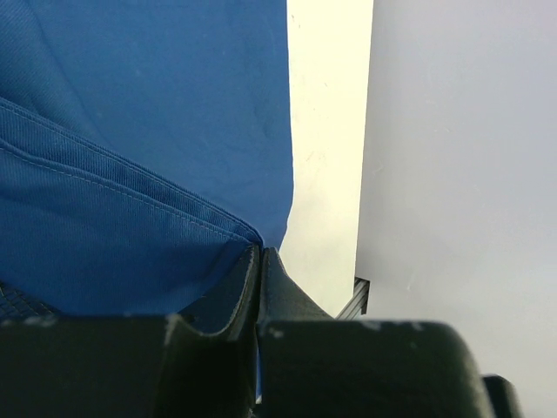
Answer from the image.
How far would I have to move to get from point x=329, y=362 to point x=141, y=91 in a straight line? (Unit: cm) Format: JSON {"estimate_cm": 20.9}
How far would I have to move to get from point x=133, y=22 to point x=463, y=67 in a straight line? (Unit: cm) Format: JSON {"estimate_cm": 62.3}
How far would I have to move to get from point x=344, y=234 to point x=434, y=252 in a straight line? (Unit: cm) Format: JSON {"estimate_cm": 22.8}
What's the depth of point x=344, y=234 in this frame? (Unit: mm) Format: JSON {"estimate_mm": 672}
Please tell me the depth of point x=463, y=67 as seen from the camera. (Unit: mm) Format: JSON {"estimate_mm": 619}
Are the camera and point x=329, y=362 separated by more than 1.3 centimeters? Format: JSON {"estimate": true}
